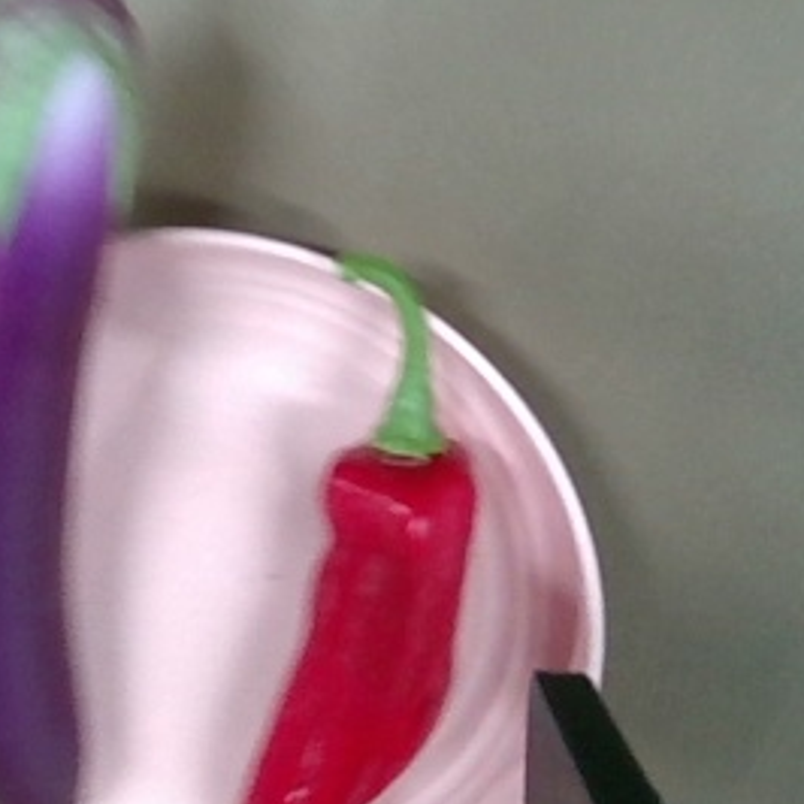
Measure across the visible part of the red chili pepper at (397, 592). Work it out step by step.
Real span ~ 3.2 cm
Edge pixels: (318, 578), (458, 603)
Span in the image = sqrt((458 - 318)**2 + (603 - 578)**2) = 142 px
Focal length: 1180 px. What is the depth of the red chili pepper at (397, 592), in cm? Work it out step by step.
Depth = focal length * real span / span in the image = 1180 * 3.2 / 142 = 26.6 cm
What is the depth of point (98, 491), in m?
0.31
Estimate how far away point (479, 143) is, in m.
0.28
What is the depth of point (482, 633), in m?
0.29
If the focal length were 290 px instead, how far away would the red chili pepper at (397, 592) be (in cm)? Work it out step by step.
Depth = focal length * real span / span in the image = 290 * 3.2 / 142 = 6.5 cm
